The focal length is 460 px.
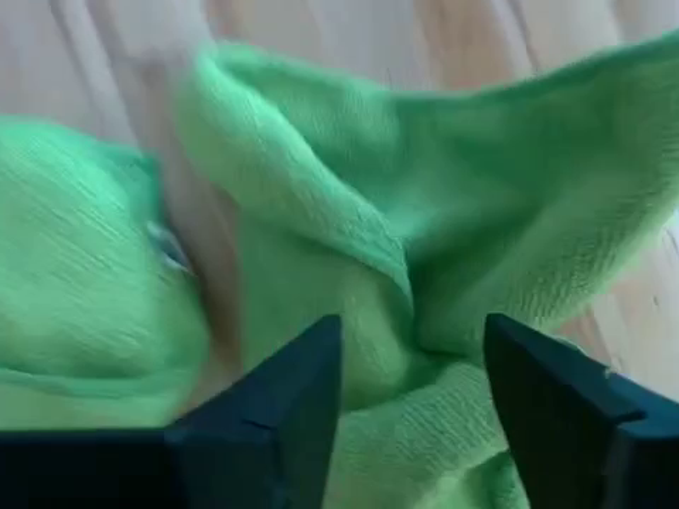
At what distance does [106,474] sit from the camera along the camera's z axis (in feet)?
0.121

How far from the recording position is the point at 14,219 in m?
0.152

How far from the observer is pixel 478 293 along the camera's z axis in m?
0.141

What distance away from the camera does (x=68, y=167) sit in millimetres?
160

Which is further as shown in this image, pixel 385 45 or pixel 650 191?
pixel 385 45

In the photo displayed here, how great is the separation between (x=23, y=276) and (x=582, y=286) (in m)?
0.167

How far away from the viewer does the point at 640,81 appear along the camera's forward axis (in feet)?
0.305

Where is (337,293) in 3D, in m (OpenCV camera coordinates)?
(0.000, 0.012, 0.143)

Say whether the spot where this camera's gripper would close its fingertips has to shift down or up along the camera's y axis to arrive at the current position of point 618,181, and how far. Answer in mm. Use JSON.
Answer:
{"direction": "up", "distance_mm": 36}

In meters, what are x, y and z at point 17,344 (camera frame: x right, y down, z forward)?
(-0.100, 0.028, 0.150)

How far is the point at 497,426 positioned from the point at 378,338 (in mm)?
44

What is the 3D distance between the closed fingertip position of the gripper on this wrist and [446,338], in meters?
0.046

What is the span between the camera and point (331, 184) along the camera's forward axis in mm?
141

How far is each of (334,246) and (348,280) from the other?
1.1cm

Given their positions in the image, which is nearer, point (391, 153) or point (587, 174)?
point (587, 174)

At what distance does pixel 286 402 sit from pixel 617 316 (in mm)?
195

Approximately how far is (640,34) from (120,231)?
0.794ft

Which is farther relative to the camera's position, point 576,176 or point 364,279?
point 364,279

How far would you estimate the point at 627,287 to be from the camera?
204 millimetres

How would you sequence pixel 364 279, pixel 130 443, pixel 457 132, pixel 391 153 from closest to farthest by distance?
pixel 130 443 < pixel 364 279 < pixel 457 132 < pixel 391 153

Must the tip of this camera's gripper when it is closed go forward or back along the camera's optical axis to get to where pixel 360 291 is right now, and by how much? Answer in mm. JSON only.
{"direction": "forward", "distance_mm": 34}

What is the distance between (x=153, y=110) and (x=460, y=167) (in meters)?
0.128

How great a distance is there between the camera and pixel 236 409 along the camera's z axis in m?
0.064

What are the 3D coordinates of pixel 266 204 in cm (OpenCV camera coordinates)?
(-2.2, -1.6, 14.6)

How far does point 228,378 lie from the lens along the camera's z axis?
196mm

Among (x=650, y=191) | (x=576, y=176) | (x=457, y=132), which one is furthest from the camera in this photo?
(x=457, y=132)

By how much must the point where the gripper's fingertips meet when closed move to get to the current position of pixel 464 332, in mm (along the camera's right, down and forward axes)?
(21, 7, 38)
